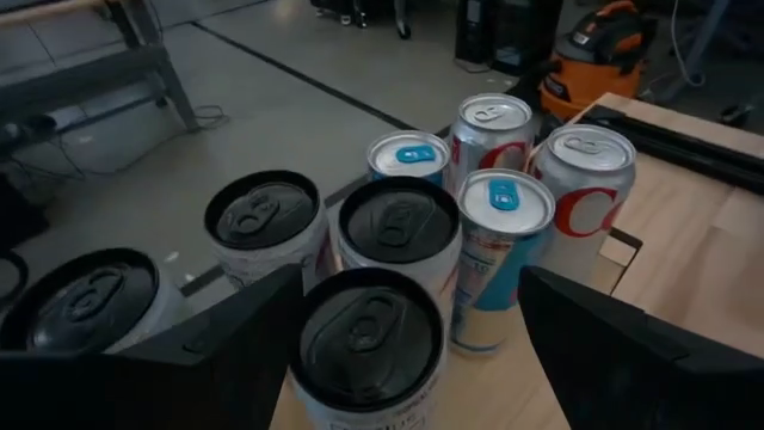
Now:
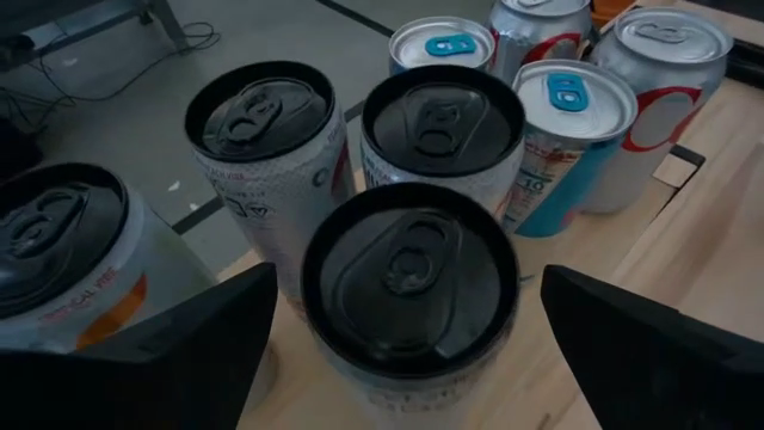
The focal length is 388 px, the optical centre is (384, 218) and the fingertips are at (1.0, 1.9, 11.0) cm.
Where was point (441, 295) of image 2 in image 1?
[386, 352]
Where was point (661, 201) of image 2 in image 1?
[614, 277]
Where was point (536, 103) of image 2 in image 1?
[478, 203]
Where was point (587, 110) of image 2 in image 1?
[518, 209]
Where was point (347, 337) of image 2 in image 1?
[317, 383]
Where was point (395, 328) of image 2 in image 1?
[351, 375]
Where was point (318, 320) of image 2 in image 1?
[297, 370]
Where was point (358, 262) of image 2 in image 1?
[328, 326]
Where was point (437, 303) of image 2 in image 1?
[383, 358]
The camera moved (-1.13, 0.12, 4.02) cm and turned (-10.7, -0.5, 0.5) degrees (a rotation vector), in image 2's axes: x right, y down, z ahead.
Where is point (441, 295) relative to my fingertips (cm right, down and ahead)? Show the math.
Same point in image 1: (386, 352)
Lens distortion: small
With the camera's turn undone = (386, 352) rotated by (10.7, 0.5, -0.5) degrees = (390, 275)
Shift in x = 390 − 441 = -51 px
Pixels from centre = 390 − 384 = 6 px
Depth = (focal length × move right − pixels from centre × move ahead) ÷ shift = (388 × (-1.13) − 6 × 4.02) ÷ (-51) = (-438.44 − 24.12) ÷ (-51) = -462.56 ÷ (-51) = 9.1 cm
Right of the camera = (x − centre x) × depth ÷ focal length = (441 − 384) × 9.1 ÷ 388 = 1.3 cm
Down from the camera = (y − centre y) × depth ÷ focal length = (295 − 218) × 9.1 ÷ 388 = 1.8 cm
Offset = (right, down, depth) − fingertips = (1.3, 1.8, 9.1) − (1.0, 1.9, 11.0) = (0.3, -0.1, -1.9) cm
If I closed now, would that point be between the fingertips? yes
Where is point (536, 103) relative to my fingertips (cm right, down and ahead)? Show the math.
Same point in image 1: (478, 203)
Lens distortion: small
With the camera's turn undone = (478, 203) rotated by (10.7, 0.5, -0.5) degrees = (484, 128)
Shift in x = 484 − 536 = -52 px
Pixels from centre = 484 − 384 = 100 px
Depth = (focal length × move right − pixels from centre × move ahead) ÷ shift = (388 × (-1.13) − 100 × 4.02) ÷ (-52) = (-438.44 − 402) ÷ (-52) = -840.44 ÷ (-52) = 16.2 cm
Right of the camera = (x − centre x) × depth ÷ focal length = (536 − 384) × 16.2 ÷ 388 = 6.3 cm
Down from the camera = (y − centre y) × depth ÷ focal length = (103 − 218) × 16.2 ÷ 388 = -4.8 cm
Offset = (right, down, depth) − fingertips = (6.3, -4.8, 16.2) − (1.0, 1.9, 11.0) = (5.3, -6.7, 5.2) cm
If I closed now, would that point be between the fingertips? no
